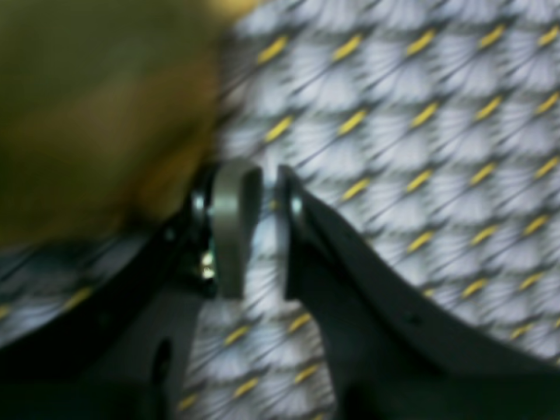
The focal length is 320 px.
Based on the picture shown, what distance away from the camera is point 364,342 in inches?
2.54

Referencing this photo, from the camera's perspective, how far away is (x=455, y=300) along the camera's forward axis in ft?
0.49

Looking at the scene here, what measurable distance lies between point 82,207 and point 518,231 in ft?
0.59

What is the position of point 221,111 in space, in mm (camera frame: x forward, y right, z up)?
(109, -20, 34)

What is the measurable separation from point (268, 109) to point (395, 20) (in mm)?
54

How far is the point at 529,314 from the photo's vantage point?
164 mm

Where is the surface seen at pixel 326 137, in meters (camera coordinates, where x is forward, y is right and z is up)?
(0.119, 0.017, 0.026)

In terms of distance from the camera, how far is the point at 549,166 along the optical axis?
0.478 feet

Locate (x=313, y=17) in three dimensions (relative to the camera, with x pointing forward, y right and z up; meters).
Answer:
(0.108, 0.011, 0.064)

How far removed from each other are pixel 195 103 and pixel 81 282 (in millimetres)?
76

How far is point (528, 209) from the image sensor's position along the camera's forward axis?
14.8 cm

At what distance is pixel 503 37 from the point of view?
12.7 cm

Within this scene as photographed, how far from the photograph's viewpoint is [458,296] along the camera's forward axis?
150mm

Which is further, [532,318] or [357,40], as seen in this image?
[532,318]

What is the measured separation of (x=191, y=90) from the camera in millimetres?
105

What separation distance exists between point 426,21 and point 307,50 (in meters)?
0.05

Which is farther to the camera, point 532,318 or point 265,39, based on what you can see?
point 532,318

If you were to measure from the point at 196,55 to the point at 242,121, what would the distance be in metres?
0.03

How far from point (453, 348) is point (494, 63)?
122 mm

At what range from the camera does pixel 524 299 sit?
0.527 feet
